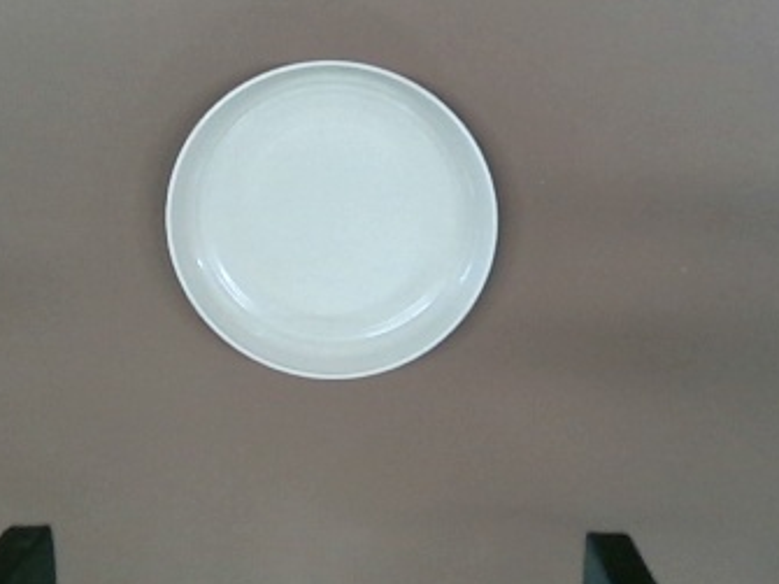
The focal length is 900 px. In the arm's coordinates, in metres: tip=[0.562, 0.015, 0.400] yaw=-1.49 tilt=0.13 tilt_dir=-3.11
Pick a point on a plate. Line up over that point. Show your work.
Plate: at (331, 191)
Where the gripper would land: (366, 163)
Gap right in the image: about -0.022 m
Gap up in the image: about -0.017 m
Image right, in the arm's axes = (cos(yaw), sin(yaw)) = (cos(-1.49), sin(-1.49)) = (0.081, -0.997)
Image up, in the arm's axes = (-sin(yaw), cos(yaw)) = (0.997, 0.081)
Move = gap right * image right + gap up * image up = -0.022 * (0.081, -0.997) + (-0.017) * (0.997, 0.081) = (-0.019, 0.021) m
Goal = tip + move = (0.562, 0.015) + (-0.019, 0.021) = (0.543, 0.036) m
Length of the move = sqrt((-0.019)^2 + 0.021^2) = 0.028 m
Lined up before the move (within 0.02 m)? 0.028 >= 0.02, so no
